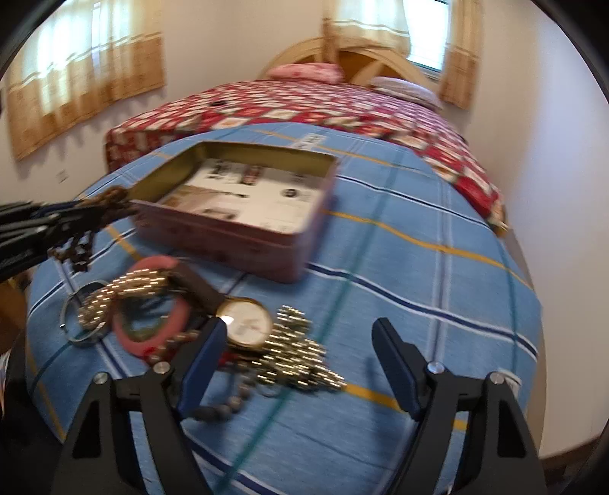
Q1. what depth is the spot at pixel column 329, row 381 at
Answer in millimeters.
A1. Depth: 116 mm.

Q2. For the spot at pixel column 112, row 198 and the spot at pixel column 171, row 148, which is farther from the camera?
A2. The spot at pixel column 171, row 148, it's more distant.

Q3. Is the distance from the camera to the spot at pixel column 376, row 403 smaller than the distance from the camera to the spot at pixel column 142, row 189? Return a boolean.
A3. true

